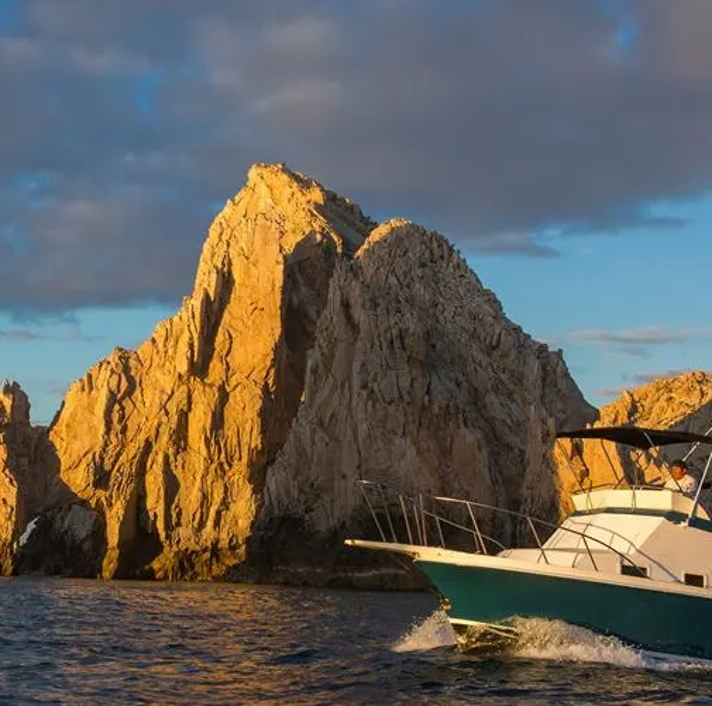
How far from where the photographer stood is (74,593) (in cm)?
6403

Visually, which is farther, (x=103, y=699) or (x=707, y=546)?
(x=707, y=546)

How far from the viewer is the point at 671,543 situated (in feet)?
80.7

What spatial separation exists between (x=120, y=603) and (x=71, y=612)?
7.96 m

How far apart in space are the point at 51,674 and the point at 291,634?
1241 centimetres

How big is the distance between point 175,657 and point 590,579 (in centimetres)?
950

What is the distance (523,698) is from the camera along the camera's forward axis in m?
19.3

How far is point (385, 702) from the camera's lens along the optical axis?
1895 cm

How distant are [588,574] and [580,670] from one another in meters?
1.85

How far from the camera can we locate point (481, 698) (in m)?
19.3

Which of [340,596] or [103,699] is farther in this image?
[340,596]

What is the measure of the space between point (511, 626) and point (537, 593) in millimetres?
994

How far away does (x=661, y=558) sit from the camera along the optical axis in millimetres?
24471

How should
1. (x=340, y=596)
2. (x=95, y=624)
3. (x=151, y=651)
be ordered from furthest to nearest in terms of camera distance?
(x=340, y=596)
(x=95, y=624)
(x=151, y=651)

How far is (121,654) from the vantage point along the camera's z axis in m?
27.7

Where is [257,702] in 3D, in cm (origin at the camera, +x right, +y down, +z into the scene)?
(-154, 545, 1916)

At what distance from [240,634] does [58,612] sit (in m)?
13.0

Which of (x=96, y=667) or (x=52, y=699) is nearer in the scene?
(x=52, y=699)

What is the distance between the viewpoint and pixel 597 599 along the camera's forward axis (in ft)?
78.2

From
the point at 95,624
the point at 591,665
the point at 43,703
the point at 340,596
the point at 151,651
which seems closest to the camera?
the point at 43,703

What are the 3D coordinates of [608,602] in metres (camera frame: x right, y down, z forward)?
(4.95, 4.90, 23.85)

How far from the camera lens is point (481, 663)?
2401 centimetres

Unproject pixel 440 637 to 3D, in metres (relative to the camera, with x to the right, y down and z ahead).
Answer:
(2.13, 7.20, 30.87)
